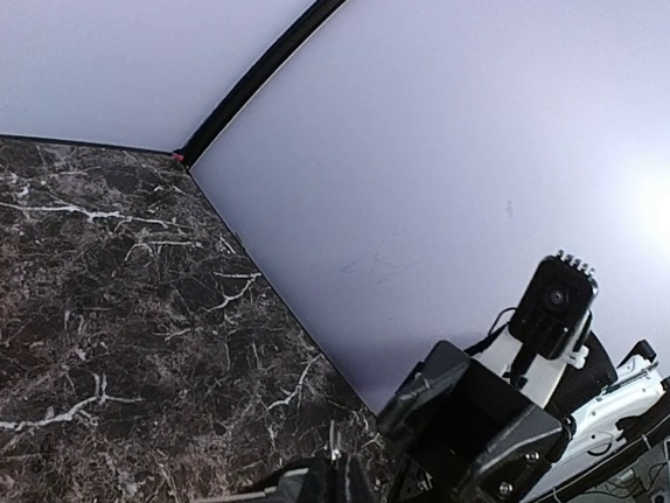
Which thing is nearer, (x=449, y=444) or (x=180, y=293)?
(x=449, y=444)

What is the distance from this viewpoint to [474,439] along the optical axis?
19.4 centimetres

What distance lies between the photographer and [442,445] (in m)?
0.201

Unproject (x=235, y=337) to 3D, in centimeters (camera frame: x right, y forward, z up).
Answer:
(-13.6, 52.6, -11.7)

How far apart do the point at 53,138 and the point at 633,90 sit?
0.943 meters

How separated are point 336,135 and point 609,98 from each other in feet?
1.614

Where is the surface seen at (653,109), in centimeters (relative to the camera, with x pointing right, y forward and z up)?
(53.7, 49.9, 24.4)

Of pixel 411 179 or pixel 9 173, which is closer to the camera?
pixel 9 173

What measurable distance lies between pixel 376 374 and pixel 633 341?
1.555 feet

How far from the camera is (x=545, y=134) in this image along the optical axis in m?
0.578

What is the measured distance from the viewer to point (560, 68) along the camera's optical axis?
55.4cm

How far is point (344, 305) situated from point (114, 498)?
52.5 cm

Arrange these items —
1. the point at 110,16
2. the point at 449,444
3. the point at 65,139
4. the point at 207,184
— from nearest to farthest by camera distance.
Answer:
the point at 449,444, the point at 110,16, the point at 65,139, the point at 207,184

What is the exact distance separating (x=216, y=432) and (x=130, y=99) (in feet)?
1.716

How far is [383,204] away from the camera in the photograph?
27.09 inches

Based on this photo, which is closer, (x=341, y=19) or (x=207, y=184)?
(x=341, y=19)

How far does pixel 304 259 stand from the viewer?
0.748 metres

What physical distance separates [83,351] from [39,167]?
0.272 m

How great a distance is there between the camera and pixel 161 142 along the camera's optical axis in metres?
0.724

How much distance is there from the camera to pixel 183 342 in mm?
445

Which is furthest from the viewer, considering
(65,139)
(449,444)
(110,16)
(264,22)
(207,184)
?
(207,184)

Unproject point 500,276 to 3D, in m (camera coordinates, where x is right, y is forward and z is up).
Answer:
(0.273, 0.625, -0.039)

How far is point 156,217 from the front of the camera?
563 millimetres
